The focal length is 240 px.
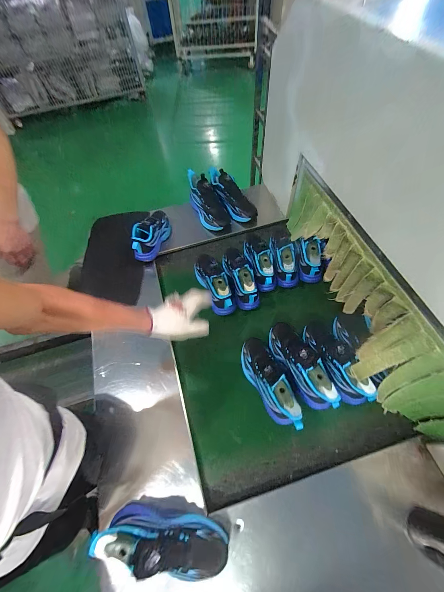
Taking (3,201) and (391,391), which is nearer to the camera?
(391,391)

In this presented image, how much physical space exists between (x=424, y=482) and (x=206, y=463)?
0.502m

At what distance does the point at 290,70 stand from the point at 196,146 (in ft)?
6.215

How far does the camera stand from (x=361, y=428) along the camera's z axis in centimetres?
64.4

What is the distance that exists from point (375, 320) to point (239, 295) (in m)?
0.378

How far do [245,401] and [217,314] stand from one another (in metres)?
0.273

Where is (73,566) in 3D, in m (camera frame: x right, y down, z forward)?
(-0.612, 1.115, 0.989)

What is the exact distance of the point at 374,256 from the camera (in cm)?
57.3

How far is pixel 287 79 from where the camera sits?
0.873 metres

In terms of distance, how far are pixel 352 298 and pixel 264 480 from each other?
1.711 ft

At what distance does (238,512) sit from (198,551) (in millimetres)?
112

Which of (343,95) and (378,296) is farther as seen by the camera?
(343,95)

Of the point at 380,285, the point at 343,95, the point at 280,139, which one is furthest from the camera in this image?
the point at 280,139

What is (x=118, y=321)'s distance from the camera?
0.512 m

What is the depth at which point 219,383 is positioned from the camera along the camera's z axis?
703 mm

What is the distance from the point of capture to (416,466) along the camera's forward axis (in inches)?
21.86

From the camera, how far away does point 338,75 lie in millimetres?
779

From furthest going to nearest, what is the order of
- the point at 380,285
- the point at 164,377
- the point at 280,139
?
the point at 280,139
the point at 164,377
the point at 380,285

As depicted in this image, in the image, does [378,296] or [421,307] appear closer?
[421,307]

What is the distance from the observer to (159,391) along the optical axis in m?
0.670

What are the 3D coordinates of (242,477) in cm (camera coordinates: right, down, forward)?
(4.9, 43.8, 57.9)

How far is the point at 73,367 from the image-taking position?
1.238 metres

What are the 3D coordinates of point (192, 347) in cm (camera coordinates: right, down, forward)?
(-9.1, 15.9, 73.8)
